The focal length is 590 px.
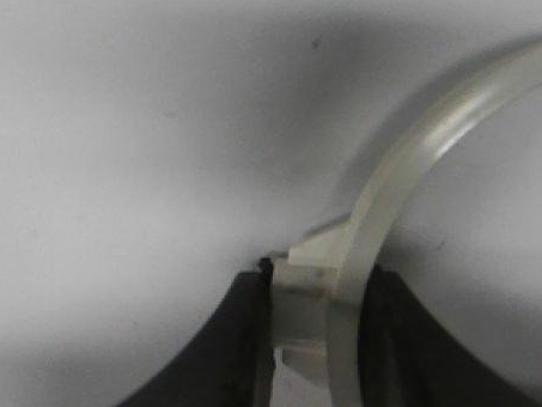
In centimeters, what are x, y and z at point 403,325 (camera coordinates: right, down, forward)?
(2.2, 2.0, 9.6)

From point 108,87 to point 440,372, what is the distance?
8.5cm

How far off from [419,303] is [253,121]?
0.167 feet

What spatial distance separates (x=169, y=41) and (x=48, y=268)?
0.178 feet

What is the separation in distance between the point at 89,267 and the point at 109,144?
0.088 ft

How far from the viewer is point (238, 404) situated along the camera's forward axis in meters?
0.081

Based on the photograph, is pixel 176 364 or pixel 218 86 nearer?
pixel 176 364

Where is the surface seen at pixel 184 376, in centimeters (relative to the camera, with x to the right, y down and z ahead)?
(-1.2, 2.4, 8.3)

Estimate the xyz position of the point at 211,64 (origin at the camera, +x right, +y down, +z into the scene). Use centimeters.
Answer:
(-1.2, -2.9, 12.3)

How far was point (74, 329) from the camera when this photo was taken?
13.2 centimetres

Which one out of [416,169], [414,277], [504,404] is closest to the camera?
[504,404]

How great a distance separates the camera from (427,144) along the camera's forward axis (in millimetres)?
110

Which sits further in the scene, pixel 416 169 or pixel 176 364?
pixel 416 169

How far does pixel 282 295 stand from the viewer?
0.120 meters

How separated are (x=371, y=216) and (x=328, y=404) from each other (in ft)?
0.165

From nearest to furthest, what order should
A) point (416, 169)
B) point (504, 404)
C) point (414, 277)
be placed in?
point (504, 404), point (416, 169), point (414, 277)

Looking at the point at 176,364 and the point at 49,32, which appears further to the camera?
the point at 49,32

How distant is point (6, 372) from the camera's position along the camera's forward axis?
13.3 centimetres

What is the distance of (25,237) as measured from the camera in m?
0.128

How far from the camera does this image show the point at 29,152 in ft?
0.409

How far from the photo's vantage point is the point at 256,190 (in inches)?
5.03

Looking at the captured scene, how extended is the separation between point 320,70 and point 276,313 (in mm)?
52

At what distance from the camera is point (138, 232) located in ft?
0.422
